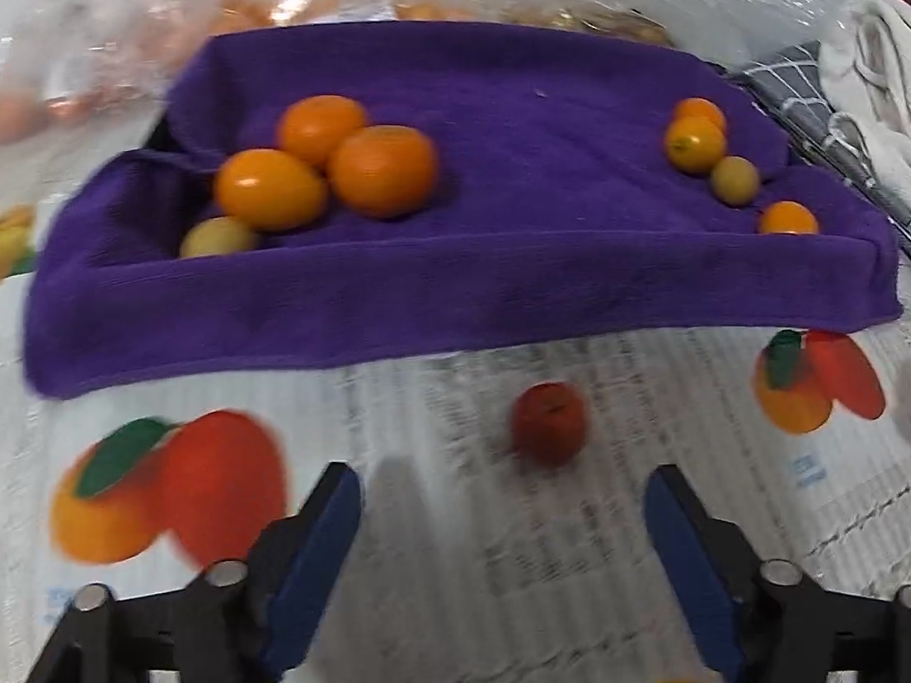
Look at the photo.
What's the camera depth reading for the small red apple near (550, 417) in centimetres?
approx. 14 centimetres
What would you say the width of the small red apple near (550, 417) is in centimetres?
approx. 2 centimetres
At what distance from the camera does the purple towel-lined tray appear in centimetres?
approx. 15 centimetres
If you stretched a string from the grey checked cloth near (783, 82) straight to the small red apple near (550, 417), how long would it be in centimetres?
approx. 36 centimetres
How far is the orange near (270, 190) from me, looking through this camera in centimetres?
approx. 16 centimetres
